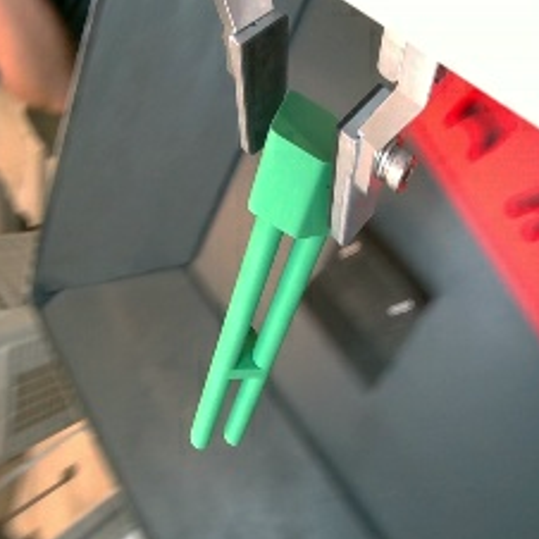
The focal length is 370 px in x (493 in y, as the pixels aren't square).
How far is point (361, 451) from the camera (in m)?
0.463
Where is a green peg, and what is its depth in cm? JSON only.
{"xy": [294, 180], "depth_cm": 12.6}
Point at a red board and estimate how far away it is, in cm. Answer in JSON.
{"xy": [533, 201], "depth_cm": 32.0}
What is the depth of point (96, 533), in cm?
47.9
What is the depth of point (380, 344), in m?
0.433
